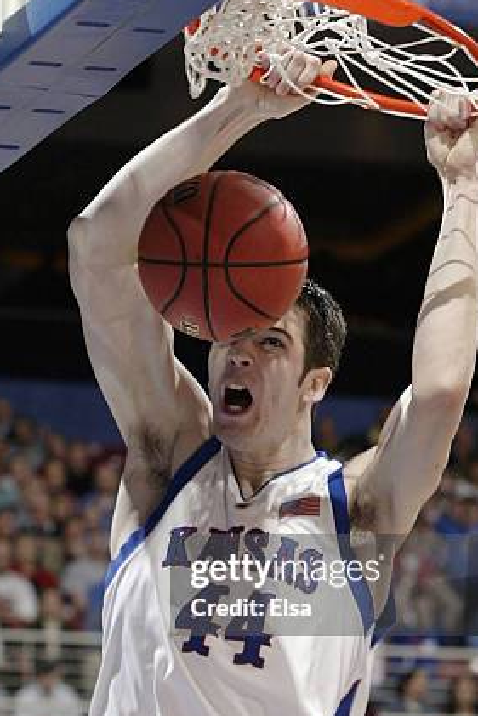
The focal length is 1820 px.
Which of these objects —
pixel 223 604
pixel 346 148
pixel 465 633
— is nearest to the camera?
pixel 223 604

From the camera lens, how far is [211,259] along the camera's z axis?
12.7ft

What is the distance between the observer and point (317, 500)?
3.86 m

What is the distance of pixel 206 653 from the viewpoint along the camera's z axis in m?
3.65

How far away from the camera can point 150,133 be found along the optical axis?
14.8 metres

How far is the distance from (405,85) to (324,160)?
38.2ft

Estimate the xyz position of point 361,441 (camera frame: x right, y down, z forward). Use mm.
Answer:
(936, 637, 13888)

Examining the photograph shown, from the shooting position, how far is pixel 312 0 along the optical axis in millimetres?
3655

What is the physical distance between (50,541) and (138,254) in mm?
8071

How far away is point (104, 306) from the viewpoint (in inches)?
151

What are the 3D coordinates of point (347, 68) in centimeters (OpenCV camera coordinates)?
(25, -67, 424)

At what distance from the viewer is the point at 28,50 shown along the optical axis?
329 centimetres

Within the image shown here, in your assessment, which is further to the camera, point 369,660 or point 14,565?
point 14,565

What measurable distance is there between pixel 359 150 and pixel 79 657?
6.20m

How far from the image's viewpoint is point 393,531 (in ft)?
12.4

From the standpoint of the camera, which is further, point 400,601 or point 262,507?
point 400,601

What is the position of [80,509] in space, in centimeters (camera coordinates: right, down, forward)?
(-110, 105, 1262)

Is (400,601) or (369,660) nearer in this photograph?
(369,660)

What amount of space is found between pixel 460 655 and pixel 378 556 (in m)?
7.49

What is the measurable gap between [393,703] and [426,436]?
7.55m

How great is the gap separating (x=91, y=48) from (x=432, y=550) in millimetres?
9245

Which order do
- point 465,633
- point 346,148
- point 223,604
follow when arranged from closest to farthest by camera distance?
point 223,604
point 465,633
point 346,148

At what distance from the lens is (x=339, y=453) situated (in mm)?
13442
